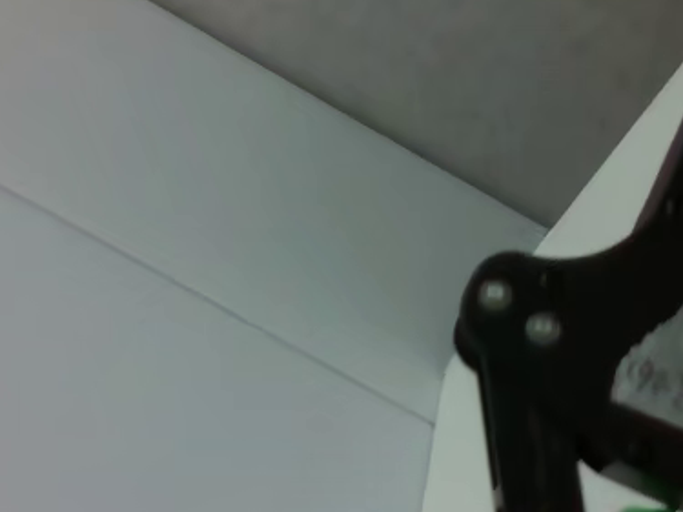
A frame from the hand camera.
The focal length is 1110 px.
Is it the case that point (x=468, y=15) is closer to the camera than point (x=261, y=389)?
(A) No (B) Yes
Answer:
(A)
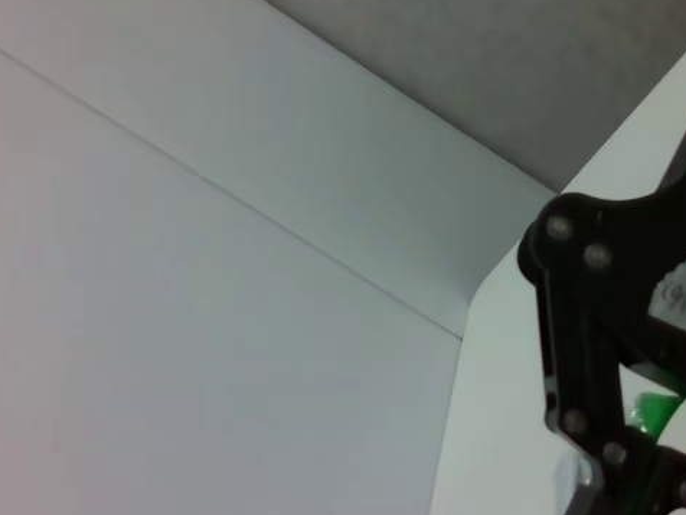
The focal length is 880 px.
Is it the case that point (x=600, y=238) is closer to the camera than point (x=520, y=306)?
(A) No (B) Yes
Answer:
(B)
